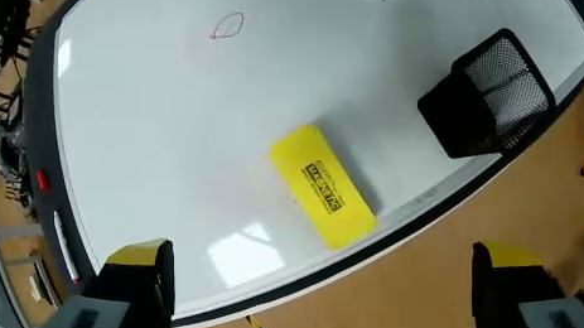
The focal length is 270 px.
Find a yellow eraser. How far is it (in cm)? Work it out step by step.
Location: (304, 157)
Edge pixels: (288, 134), (356, 240)
Size in pixels = sqrt((356 - 288)^2 + (240 - 134)^2) = 126 px
Real size ≈ 11.0 cm
Distance = focal length * real size / size in pixels = 270 * 11.0 / 126 = 23.6 cm
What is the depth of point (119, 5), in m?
0.30
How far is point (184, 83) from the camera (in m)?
0.27
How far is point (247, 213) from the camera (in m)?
0.25
